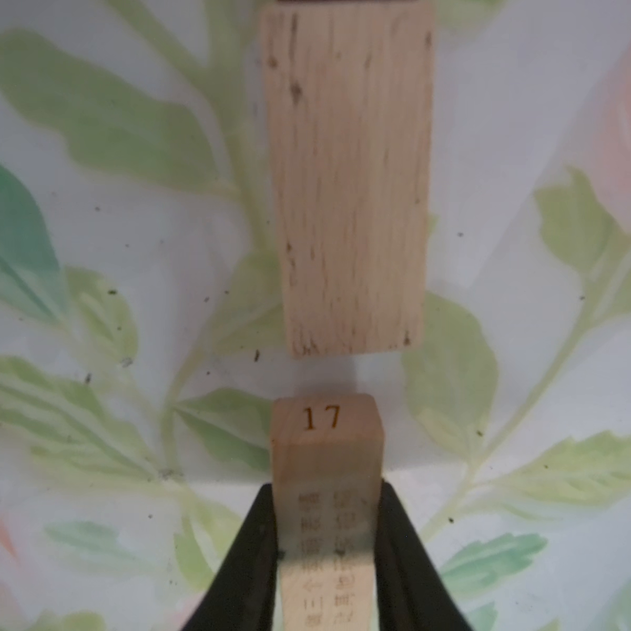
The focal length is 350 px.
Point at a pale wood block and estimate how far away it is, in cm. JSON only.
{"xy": [346, 56], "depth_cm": 5.9}
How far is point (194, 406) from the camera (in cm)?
9.4
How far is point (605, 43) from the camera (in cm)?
7.4
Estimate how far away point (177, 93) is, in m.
0.07
